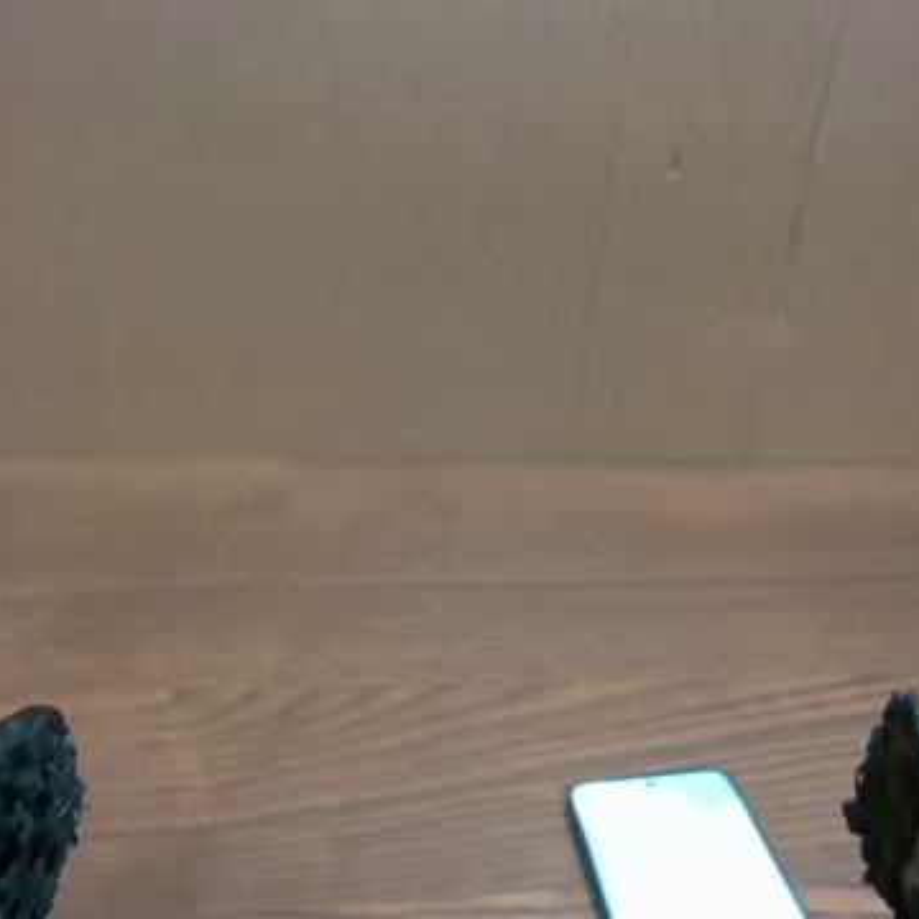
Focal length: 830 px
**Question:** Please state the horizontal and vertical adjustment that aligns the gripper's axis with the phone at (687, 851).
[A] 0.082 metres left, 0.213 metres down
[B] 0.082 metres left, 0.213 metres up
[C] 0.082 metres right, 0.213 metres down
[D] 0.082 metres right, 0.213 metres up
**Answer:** C

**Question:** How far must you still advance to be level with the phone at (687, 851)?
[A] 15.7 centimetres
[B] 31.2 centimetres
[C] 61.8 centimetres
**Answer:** A

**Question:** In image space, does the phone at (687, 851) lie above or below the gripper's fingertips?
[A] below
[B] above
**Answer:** A

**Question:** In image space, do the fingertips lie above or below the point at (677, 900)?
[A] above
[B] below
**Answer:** A

